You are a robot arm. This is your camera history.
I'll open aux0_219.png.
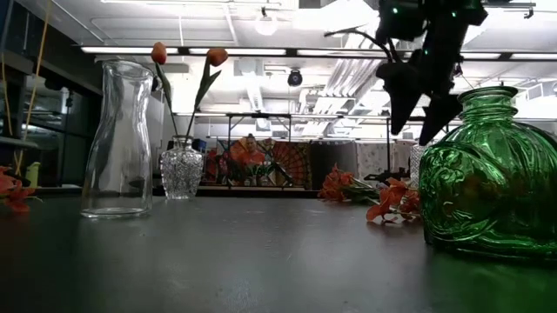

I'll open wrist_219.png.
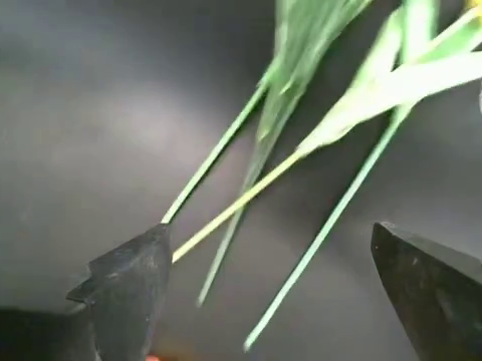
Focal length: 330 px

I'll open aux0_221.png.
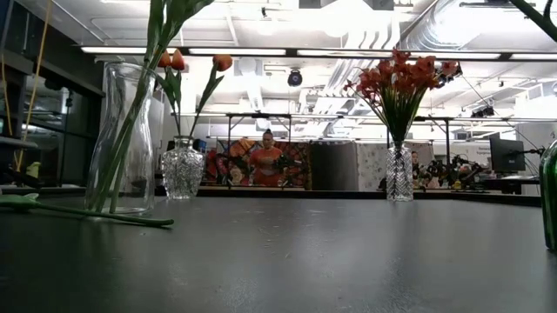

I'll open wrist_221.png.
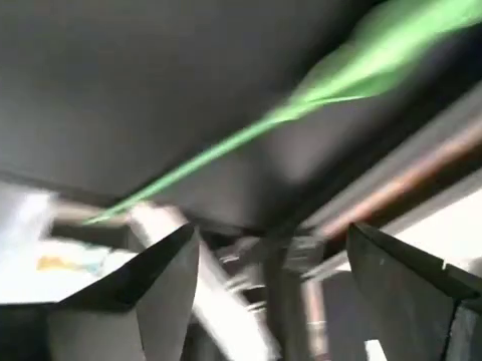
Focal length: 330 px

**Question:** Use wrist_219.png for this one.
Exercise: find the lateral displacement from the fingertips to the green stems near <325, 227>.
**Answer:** right by 3.9 cm

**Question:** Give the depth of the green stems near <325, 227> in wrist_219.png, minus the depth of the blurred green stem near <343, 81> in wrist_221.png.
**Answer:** 8.5 cm

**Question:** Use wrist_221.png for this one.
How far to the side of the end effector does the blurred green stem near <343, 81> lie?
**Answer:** right by 2.6 cm

